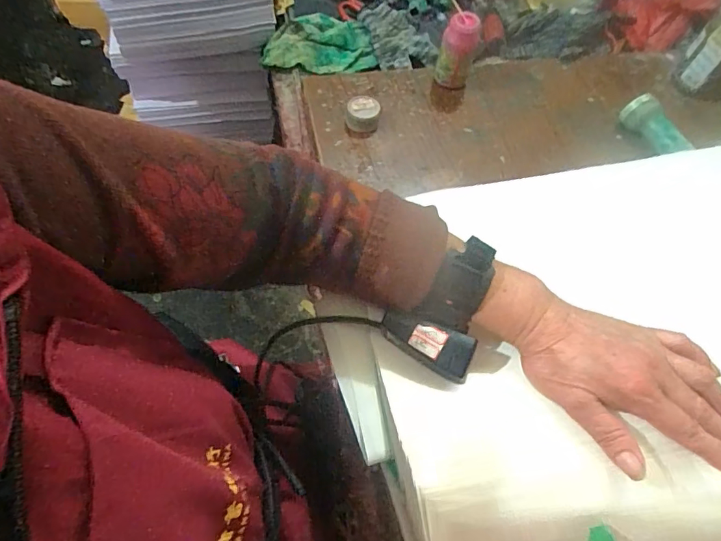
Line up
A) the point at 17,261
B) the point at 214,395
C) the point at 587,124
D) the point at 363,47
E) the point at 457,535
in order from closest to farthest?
the point at 17,261
the point at 457,535
the point at 214,395
the point at 587,124
the point at 363,47

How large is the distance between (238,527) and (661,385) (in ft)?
0.940

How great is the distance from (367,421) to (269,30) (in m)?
0.709

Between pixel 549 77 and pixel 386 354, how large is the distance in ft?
1.919

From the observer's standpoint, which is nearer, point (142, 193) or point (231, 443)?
point (142, 193)

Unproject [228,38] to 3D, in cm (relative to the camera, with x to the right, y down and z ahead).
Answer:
(-22.9, -40.2, 78.7)

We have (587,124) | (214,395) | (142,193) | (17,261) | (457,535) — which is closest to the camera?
(17,261)

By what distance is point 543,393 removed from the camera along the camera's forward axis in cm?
31.1

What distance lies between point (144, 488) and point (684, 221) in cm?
51.0

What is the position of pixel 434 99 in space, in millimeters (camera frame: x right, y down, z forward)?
(106, -246, 658)

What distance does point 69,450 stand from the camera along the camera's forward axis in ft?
0.588

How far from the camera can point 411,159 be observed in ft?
1.989

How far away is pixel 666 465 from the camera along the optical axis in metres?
0.298

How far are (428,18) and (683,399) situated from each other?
2.374ft

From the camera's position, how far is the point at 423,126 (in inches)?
25.03

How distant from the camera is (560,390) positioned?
307 mm

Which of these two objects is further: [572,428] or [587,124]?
[587,124]

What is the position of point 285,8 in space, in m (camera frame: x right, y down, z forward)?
(-0.136, -0.477, 0.827)

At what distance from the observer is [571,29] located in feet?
2.493

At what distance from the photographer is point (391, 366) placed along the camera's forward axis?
13.59 inches

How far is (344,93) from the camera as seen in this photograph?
0.657 m

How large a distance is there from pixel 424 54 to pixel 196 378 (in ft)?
2.113
